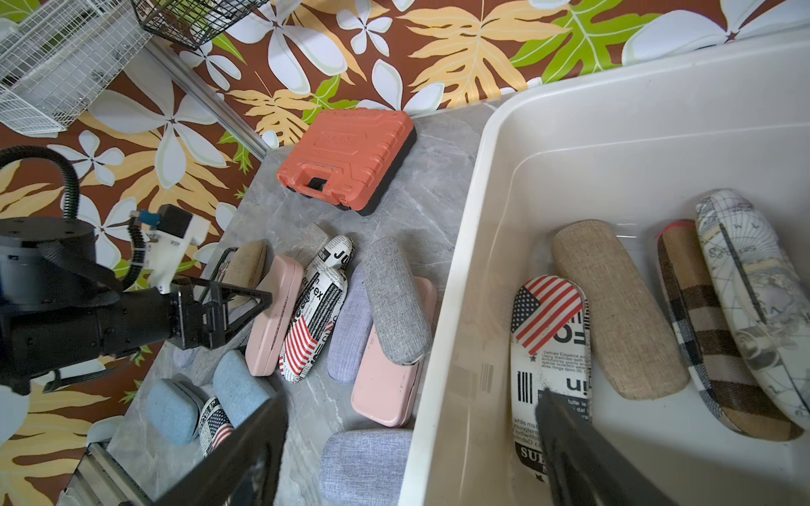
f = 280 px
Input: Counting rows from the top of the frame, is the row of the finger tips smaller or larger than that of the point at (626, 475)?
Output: The row number is smaller for the finger tips.
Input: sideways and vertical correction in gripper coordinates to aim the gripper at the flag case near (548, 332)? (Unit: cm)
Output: To line the gripper up with the flag case near (548, 332) in its own frame, it should move 12.9 centimeters right and 8.6 centimeters down.
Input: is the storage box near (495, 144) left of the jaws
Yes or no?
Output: No
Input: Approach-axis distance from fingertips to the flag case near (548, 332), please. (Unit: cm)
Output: The fingertips would come level with the flag case near (548, 332) after a forward move of 13.7 centimeters.
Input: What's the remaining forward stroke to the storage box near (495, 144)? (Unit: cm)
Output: Looking down the gripper's axis, the fingertips are behind the storage box near (495, 144) by 16.7 centimeters.
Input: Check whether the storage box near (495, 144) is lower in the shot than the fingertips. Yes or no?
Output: No.
